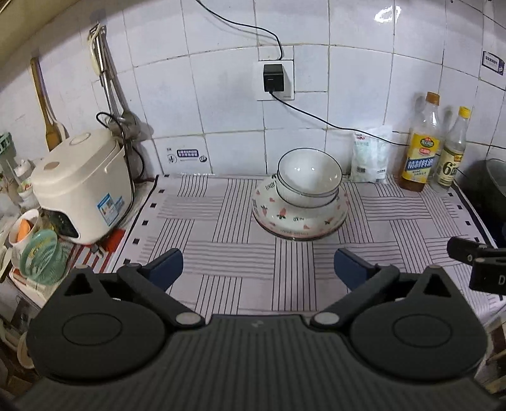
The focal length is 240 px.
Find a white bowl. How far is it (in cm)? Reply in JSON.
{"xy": [311, 173], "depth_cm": 45.4}
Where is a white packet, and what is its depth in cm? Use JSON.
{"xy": [369, 160], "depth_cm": 52.6}
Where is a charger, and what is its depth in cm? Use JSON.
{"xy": [273, 71], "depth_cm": 40.0}
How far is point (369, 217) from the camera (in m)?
0.49
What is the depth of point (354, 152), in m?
0.55
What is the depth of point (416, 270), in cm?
37.4
